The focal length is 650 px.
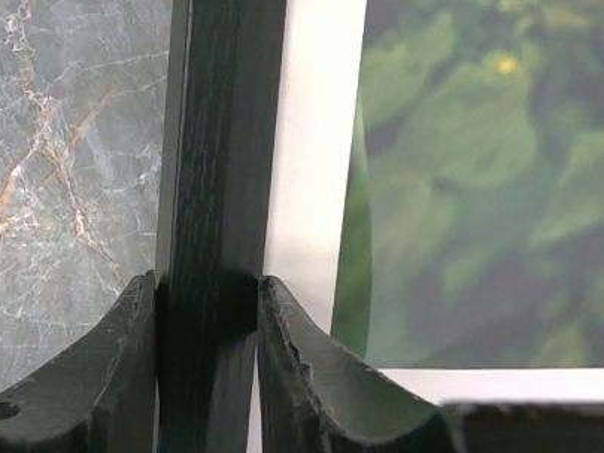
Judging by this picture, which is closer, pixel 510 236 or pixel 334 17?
pixel 334 17

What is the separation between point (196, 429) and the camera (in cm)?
14.9

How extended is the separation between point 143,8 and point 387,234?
10.5 centimetres

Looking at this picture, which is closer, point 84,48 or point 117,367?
point 117,367

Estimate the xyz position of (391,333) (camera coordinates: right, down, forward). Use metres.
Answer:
(0.027, 0.034, 0.210)

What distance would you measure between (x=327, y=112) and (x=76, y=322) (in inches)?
4.24

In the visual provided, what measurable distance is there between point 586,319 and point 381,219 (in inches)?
3.07

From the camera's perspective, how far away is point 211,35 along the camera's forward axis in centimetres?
14.1

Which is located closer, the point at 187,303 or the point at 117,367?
the point at 117,367

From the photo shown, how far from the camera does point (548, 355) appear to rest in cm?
22.5

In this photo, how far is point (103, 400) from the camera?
0.075m

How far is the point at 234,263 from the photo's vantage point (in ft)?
0.495

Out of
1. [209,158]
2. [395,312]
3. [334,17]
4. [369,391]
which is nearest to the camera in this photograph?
[369,391]

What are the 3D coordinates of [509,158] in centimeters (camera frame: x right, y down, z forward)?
(6.4, -2.1, 21.3)

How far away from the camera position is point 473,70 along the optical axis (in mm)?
206

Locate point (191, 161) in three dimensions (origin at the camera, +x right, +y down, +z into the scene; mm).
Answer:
(-25, -14, 142)

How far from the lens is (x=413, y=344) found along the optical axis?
0.697 feet

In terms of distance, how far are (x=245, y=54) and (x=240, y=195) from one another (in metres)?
0.033

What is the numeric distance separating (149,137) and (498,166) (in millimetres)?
111

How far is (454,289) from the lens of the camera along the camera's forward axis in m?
0.215

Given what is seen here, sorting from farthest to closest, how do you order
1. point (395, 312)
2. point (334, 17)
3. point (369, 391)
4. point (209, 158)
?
point (395, 312) → point (334, 17) → point (209, 158) → point (369, 391)

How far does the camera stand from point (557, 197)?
0.713 feet

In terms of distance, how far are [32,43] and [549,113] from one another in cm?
16.4
